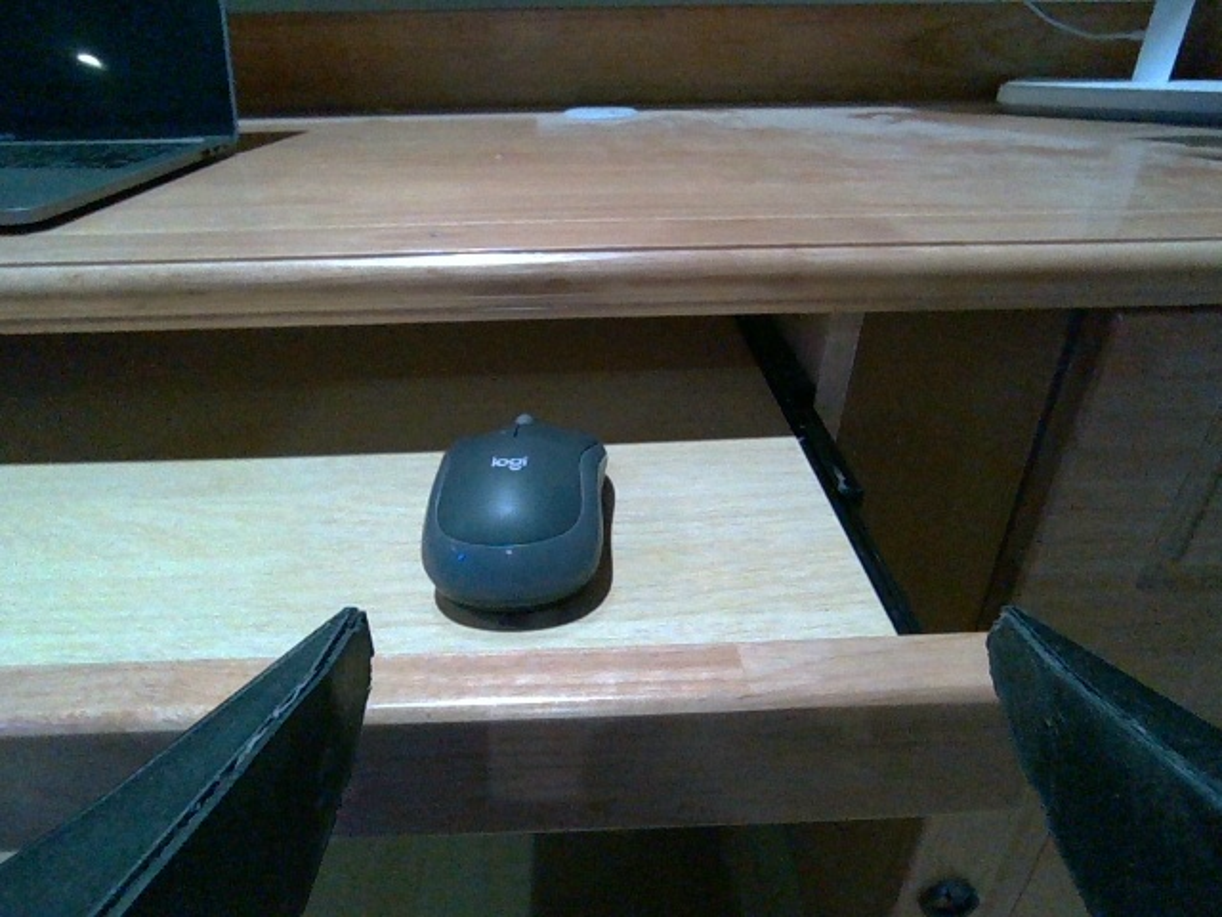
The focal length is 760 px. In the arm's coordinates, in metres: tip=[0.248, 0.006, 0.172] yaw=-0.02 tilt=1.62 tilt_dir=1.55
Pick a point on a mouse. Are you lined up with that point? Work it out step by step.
Mouse: at (518, 518)
Spot straight below the gripper: below the picture
Gap right in the picture ≈ -0.038 m
Gap up in the picture ≈ 0.115 m
Picture right, in the arm's axes = (cos(yaw), sin(yaw)) = (cos(-0.02), sin(-0.02)) = (1.000, -0.020)
Picture up, in the arm's axes = (-sin(yaw), cos(yaw)) = (0.020, 1.000)
Move = gap right · picture right + gap up · picture up = -0.038 · (1.000, -0.020) + 0.115 · (0.020, 1.000) = (-0.036, 0.116) m
Target = tip + move = (0.248, 0.006) + (-0.036, 0.116) = (0.212, 0.122) m
Distance to move = √((-0.036)² + 0.116²) = 0.121 m
Lined up (within 0.02 m)? 0.121 ≥ 0.02, so no
